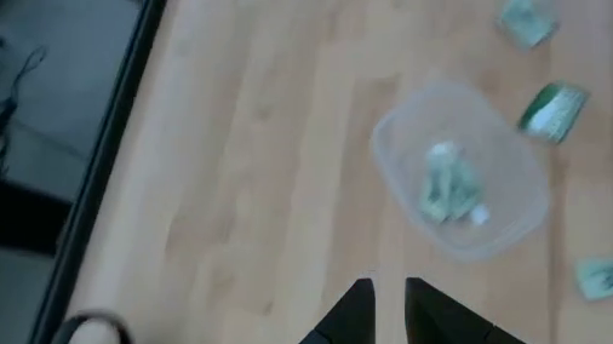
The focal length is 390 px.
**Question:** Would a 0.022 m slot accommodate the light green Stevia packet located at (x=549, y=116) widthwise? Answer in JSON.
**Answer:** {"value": false}

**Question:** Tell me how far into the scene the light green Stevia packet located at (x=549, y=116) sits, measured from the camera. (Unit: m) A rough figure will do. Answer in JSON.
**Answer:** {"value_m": 0.34}

